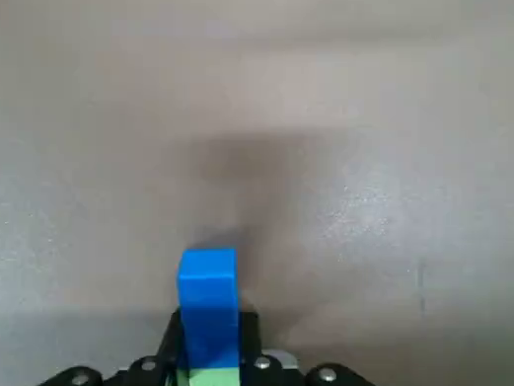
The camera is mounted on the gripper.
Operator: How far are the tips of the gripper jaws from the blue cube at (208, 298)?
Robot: From the end effector fingertips to the blue cube at (208, 298) it is 1.7 in.
